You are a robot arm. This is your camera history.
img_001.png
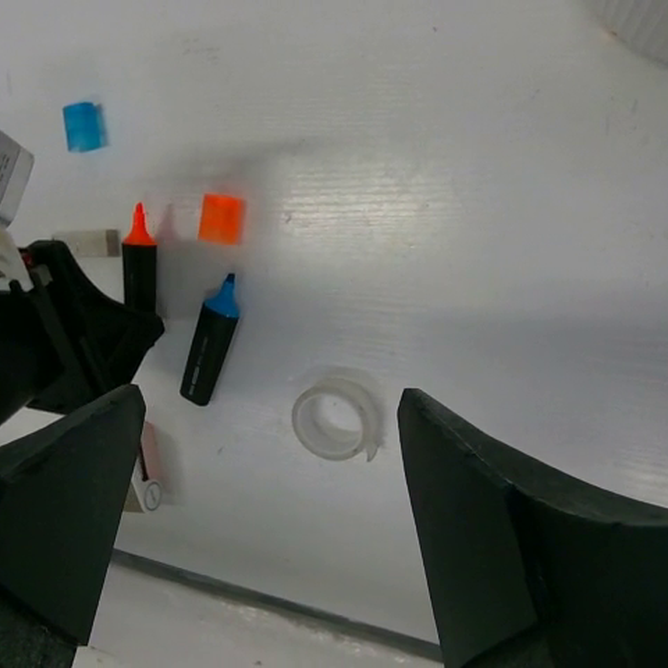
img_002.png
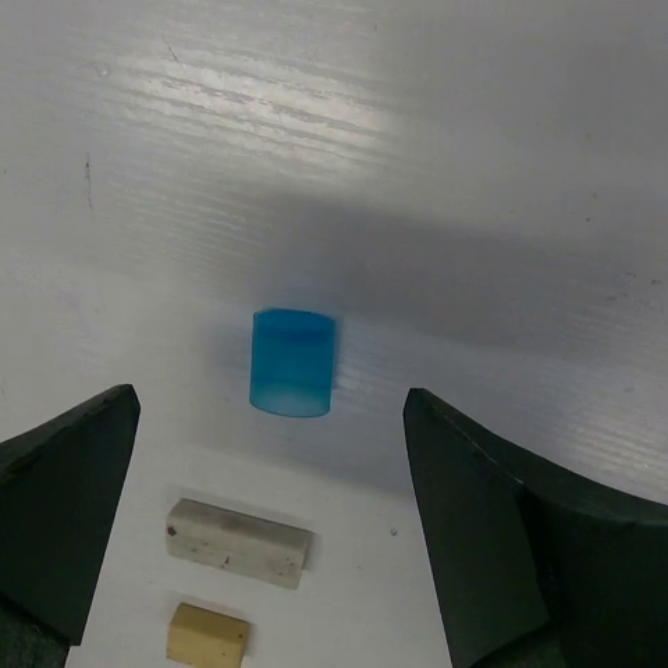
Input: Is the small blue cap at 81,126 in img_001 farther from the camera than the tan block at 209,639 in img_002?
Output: Yes
